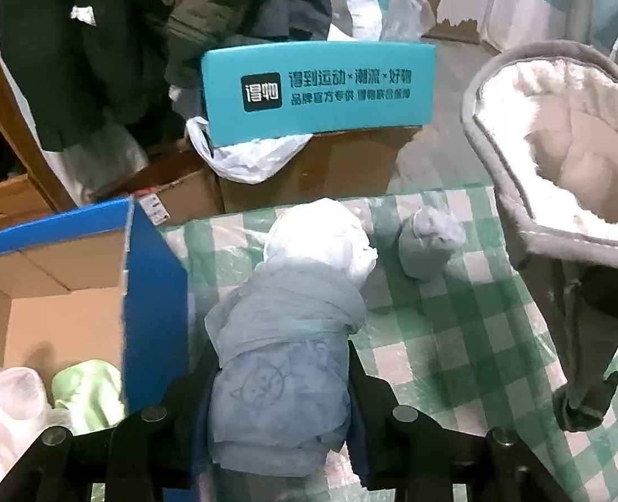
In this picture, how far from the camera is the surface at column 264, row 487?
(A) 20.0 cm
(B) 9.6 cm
A
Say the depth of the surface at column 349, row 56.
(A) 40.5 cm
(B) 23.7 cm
A
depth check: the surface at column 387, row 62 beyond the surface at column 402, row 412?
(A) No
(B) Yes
B
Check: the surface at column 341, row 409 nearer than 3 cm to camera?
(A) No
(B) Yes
A
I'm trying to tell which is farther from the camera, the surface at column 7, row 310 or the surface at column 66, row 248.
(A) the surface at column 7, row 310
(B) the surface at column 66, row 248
A
